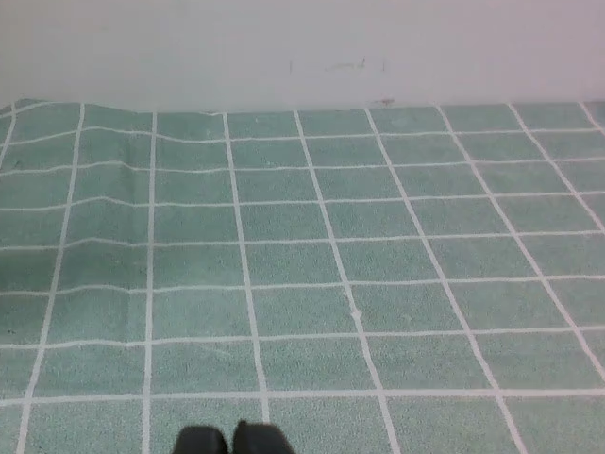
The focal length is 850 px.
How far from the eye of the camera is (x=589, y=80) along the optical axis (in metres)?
0.611

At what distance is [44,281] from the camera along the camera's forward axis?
1.363 ft

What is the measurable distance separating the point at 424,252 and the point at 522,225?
6.5cm

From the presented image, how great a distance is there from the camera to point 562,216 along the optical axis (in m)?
0.503

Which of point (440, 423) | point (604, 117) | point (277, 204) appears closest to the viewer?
point (440, 423)

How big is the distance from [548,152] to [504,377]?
0.210m

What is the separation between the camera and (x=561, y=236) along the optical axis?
487 mm

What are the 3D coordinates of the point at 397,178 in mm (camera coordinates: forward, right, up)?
(520, 55, 28)

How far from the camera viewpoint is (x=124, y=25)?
0.532 meters

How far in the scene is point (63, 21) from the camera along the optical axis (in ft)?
1.717

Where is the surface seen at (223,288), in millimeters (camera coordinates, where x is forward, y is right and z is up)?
(424, -39, -31)

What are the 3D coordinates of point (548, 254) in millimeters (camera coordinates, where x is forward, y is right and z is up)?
(472, 127, -15)

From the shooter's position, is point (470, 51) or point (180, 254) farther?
point (470, 51)

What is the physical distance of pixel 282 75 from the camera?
1.874 feet

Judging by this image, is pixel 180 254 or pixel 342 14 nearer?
pixel 180 254

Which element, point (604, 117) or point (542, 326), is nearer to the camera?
point (542, 326)

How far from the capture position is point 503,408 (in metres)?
0.376

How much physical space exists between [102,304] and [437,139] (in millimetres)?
256

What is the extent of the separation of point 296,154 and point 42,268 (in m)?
0.182

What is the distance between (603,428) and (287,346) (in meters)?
0.135

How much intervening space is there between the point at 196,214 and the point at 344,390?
0.147 metres

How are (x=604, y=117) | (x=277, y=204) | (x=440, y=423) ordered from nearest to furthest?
(x=440, y=423) < (x=277, y=204) < (x=604, y=117)

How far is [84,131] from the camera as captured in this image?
1.743ft
